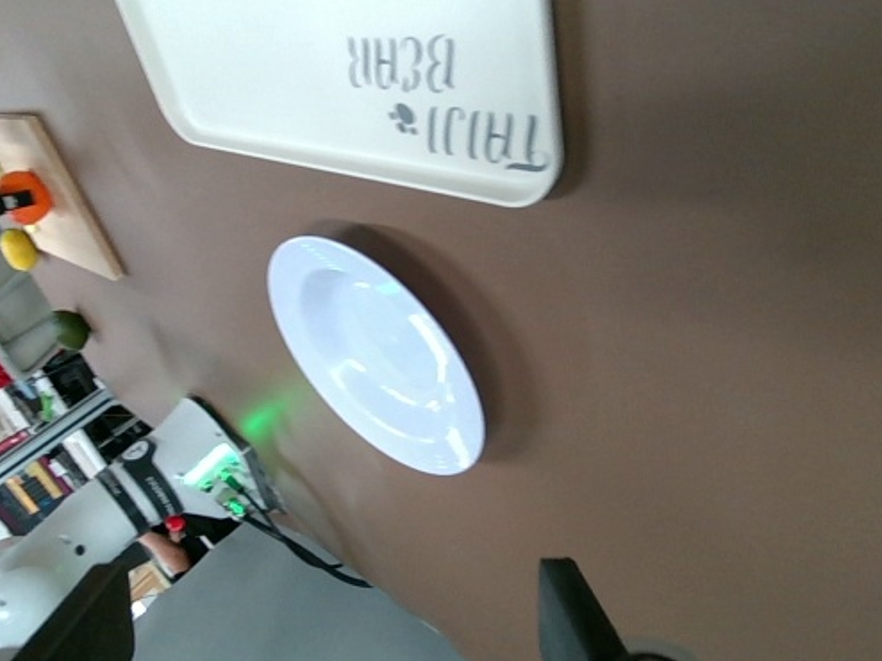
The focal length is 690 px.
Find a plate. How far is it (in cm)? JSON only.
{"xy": [372, 351], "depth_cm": 56.9}
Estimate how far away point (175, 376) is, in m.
1.09
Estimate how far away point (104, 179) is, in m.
0.81
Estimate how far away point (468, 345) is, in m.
0.49
